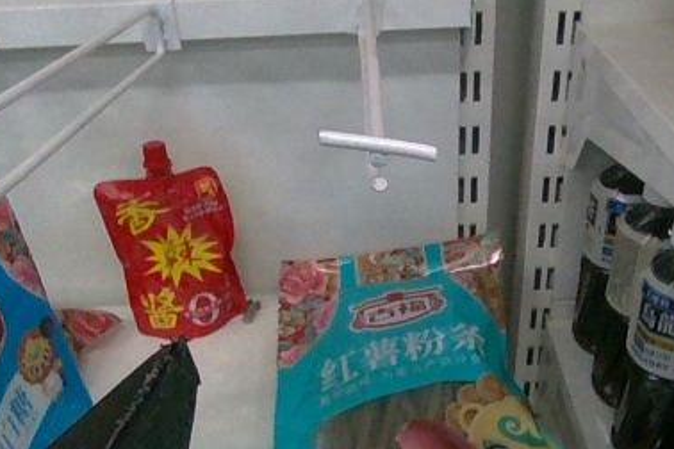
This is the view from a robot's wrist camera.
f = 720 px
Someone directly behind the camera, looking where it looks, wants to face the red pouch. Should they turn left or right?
left

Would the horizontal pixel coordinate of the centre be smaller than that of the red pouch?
no

